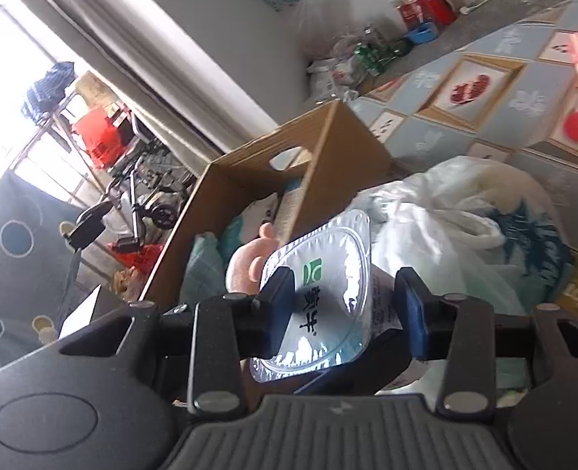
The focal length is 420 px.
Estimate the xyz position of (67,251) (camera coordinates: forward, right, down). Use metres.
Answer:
(2.397, -1.390, 0.144)

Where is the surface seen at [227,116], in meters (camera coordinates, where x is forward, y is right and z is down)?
(1.853, -0.286, -0.529)

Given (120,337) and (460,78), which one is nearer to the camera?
(120,337)

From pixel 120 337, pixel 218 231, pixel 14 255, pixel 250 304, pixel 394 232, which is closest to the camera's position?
pixel 120 337

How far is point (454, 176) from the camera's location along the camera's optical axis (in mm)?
336

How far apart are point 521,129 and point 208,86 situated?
1547 mm

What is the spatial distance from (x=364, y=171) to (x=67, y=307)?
2.411 m

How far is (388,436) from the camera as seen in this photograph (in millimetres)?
53

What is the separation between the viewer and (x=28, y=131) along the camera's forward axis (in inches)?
92.33

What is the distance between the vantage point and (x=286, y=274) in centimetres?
13.3

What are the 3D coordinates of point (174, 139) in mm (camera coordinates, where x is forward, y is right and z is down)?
(1917, -548, -436)

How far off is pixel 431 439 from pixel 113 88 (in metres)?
1.907

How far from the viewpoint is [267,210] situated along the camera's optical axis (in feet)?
2.063

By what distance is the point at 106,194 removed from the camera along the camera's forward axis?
229.8 centimetres

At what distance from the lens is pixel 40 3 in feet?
4.495

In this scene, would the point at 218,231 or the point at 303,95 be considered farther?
the point at 303,95

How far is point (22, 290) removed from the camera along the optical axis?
84.80 inches

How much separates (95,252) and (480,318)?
2761mm

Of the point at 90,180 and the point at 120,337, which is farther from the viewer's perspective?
the point at 90,180

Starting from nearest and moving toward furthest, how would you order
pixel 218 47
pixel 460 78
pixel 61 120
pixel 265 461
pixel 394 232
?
pixel 265 461 → pixel 394 232 → pixel 460 78 → pixel 218 47 → pixel 61 120

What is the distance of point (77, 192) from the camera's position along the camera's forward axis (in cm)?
258.1

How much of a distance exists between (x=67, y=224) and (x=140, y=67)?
4.138 ft

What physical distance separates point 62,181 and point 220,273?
2409 mm
